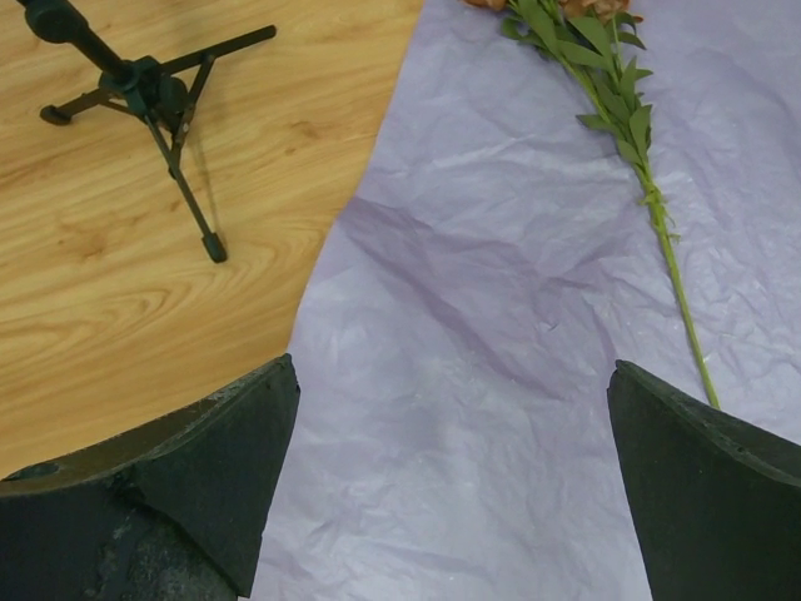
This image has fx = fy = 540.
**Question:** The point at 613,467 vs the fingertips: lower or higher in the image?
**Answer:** Lower.

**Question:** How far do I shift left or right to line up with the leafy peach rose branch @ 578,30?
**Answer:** Right 8.4 centimeters.

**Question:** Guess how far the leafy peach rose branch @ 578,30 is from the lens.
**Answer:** 37.1 centimeters.

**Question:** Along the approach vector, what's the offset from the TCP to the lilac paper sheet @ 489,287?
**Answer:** 15.6 centimeters.

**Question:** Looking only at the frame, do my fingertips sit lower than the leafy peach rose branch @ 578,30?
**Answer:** Yes.

